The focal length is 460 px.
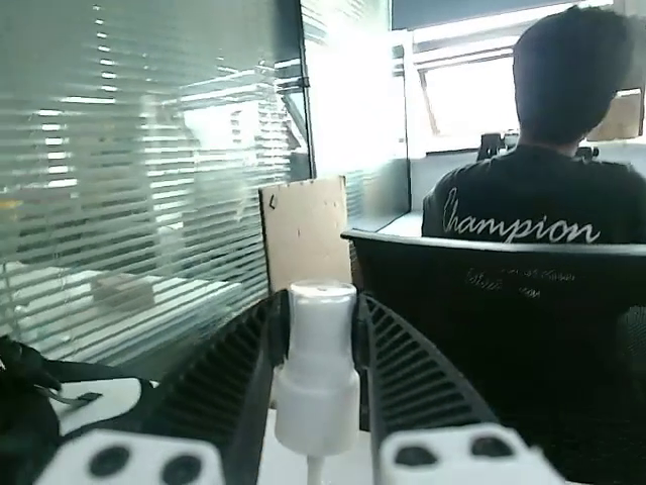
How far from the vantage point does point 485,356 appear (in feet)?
2.124

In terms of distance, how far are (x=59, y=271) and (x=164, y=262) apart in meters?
0.236

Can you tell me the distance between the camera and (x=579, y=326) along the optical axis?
1.900 feet

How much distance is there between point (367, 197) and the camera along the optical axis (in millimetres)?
1874

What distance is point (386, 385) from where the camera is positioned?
0.096m

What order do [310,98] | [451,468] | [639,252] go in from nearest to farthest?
1. [451,468]
2. [639,252]
3. [310,98]

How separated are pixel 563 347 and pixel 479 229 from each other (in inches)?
9.94

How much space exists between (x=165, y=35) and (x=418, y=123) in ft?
4.895

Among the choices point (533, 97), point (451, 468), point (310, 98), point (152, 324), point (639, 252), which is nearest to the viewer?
point (451, 468)

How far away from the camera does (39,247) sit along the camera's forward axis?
84.4 cm

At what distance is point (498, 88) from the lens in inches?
83.65

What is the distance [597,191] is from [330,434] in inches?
28.84

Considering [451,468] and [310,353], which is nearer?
[451,468]

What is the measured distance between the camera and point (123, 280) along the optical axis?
0.986 m

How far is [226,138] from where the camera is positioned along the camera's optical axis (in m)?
1.229

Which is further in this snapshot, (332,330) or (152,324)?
(152,324)

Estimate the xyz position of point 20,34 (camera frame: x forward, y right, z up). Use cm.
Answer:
(80.8, -52.4, 35.7)

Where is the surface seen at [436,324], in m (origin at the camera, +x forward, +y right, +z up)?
(0.670, 0.174, -0.128)

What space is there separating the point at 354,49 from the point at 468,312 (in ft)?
4.661

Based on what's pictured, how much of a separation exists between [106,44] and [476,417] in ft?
3.508

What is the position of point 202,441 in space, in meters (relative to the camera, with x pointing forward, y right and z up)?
(0.082, -0.020, -0.036)

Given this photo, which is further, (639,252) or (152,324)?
(152,324)

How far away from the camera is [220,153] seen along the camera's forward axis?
121.2 cm
